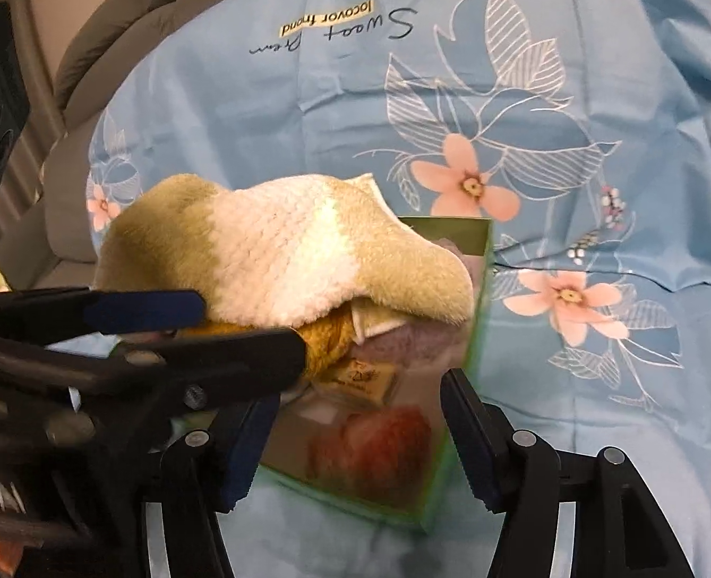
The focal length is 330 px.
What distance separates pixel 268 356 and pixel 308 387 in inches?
5.60

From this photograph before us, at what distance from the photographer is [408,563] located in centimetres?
12.8

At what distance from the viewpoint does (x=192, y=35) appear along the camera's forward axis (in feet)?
0.915

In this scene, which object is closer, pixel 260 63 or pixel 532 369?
pixel 532 369

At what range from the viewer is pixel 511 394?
18.7 cm

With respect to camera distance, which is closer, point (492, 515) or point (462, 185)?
point (492, 515)

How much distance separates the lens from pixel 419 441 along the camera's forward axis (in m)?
0.150

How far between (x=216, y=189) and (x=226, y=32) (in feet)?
0.840

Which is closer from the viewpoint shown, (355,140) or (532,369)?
(532,369)

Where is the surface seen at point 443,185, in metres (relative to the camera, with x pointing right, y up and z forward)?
(0.071, 0.083, 0.249)

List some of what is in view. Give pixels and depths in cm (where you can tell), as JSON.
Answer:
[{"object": "grey sofa", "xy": [99, 49]}, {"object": "orange plush", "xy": [327, 346], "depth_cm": 17.1}, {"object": "fluffy yellow-and-white towel", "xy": [284, 255], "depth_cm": 15.8}, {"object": "green box", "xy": [474, 340]}, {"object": "red-and-white patterned cloth", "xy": [374, 442]}]

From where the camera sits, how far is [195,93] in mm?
305

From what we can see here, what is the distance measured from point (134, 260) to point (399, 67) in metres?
0.232

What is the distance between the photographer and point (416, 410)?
0.171 m

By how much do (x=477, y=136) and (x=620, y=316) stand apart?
187 millimetres

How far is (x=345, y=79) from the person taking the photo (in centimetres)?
23.9

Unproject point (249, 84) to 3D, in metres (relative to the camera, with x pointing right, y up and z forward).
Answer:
(-0.109, 0.208, 0.275)

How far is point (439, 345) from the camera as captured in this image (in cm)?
18.4
